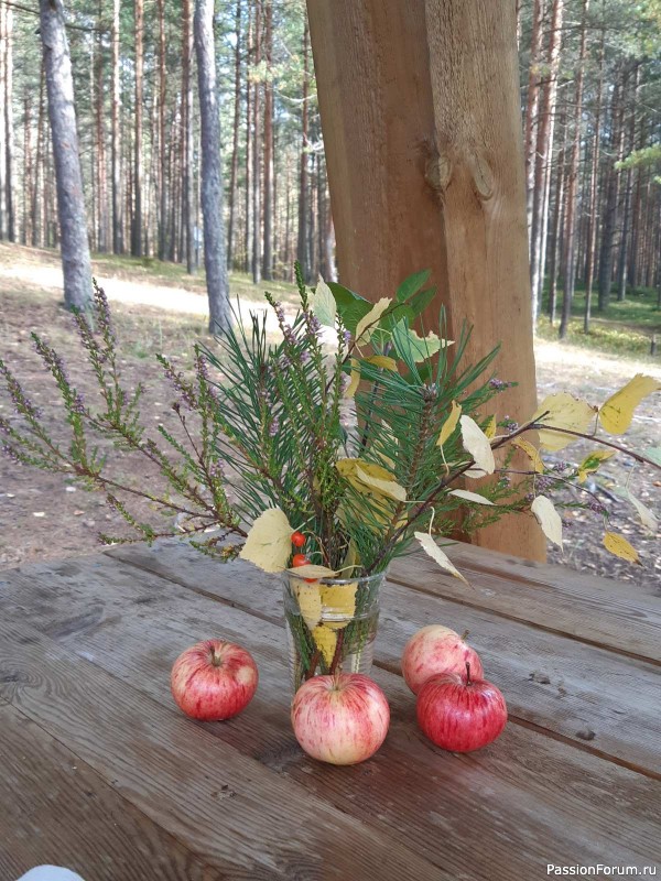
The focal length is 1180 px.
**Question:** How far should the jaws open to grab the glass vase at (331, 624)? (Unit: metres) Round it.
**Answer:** 0.08 m

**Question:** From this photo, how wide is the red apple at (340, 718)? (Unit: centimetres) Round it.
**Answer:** 7 cm

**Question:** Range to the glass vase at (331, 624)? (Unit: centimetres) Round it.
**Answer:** 88 cm

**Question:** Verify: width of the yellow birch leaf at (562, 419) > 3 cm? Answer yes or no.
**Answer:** yes

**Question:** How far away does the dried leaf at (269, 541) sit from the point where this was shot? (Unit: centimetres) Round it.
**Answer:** 81 cm

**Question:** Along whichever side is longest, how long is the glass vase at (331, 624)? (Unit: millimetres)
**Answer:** 109 mm

